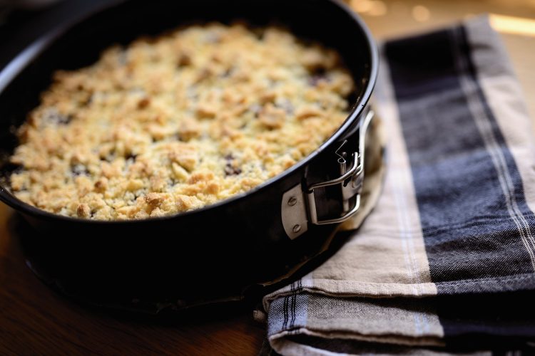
Is it the metal pan latch or the streusel cake that's farther from the camera?
Answer:
the streusel cake
distance from the metal pan latch at (345, 183) to the streusel cake at (178, 123) (inches)?
Answer:
5 inches
So how far away from us is point (345, 238) in this picture (inches)?
Answer:
17 inches
Is the gap between the camera and point (304, 302) smaller than 6 inches?
Answer:
no
For my depth test, please say which of point (132, 288) and point (26, 117) is the farther object.
Answer:
point (26, 117)
